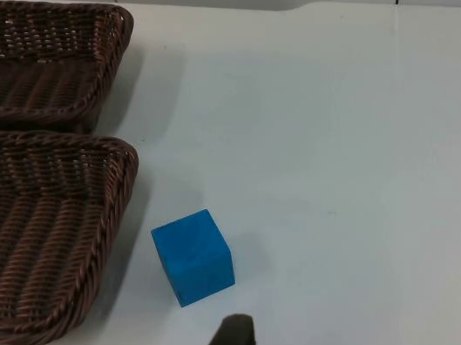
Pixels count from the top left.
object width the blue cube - 5.1 cm.
